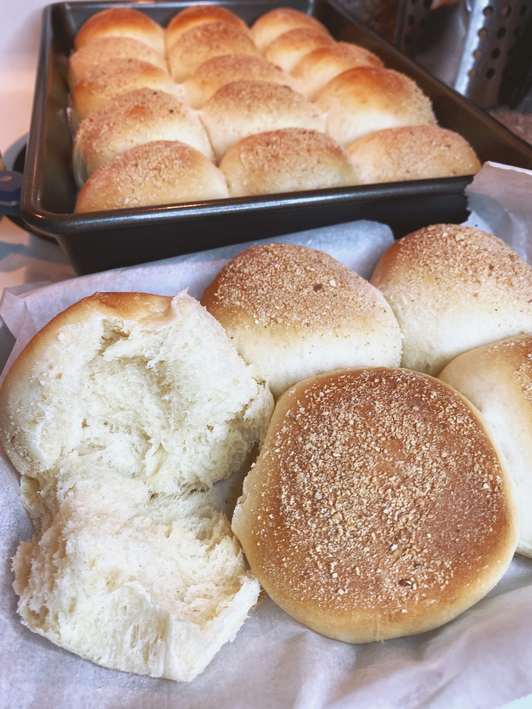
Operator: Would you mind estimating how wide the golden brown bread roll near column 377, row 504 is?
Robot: about 8.0 cm
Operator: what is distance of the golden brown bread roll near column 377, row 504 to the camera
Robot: about 20.3 cm
